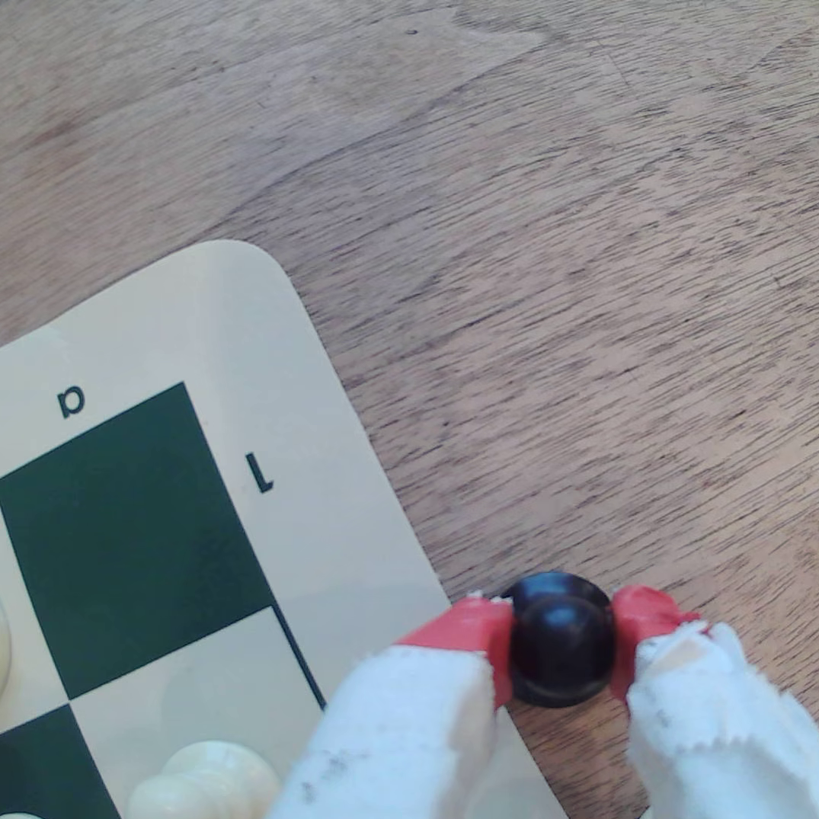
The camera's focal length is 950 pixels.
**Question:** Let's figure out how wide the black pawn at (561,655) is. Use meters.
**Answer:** 0.013 meters

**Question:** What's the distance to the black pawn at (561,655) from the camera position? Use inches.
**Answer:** 4.4 inches

